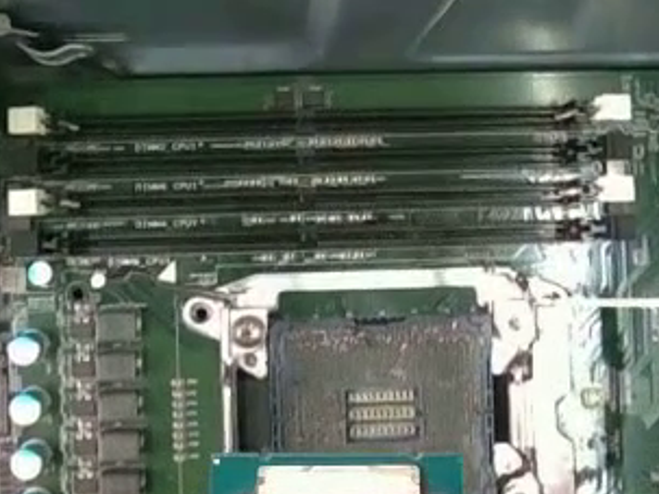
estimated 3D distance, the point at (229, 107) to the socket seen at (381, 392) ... 8.6 centimeters
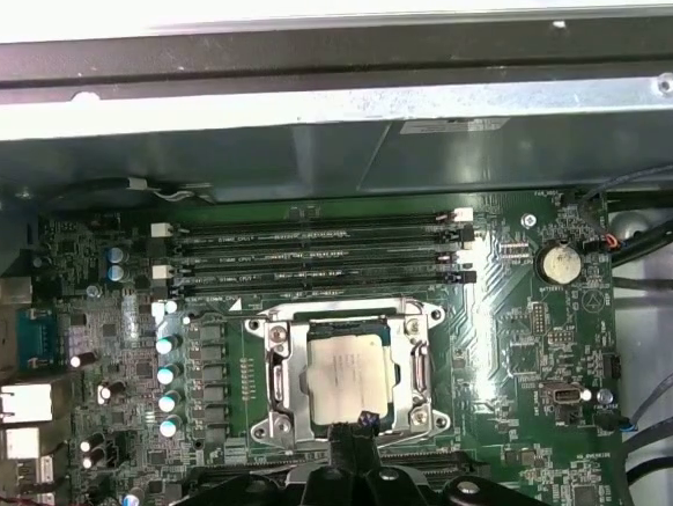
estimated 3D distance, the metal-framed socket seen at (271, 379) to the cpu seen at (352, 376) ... 4.1 centimeters
